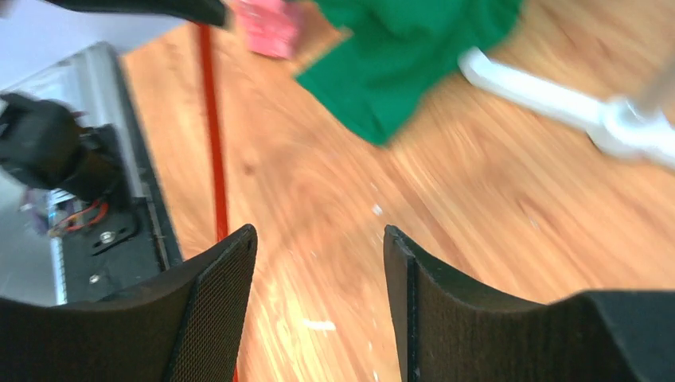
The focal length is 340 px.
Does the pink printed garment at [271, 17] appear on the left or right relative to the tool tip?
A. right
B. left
B
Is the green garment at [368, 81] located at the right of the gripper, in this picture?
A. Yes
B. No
A
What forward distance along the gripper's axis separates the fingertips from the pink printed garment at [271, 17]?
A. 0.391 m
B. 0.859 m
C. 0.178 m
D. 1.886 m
A
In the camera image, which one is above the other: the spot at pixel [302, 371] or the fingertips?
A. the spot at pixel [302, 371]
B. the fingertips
B
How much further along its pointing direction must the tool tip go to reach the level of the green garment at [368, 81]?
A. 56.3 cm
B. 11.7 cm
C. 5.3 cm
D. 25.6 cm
D
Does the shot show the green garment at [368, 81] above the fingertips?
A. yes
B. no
A
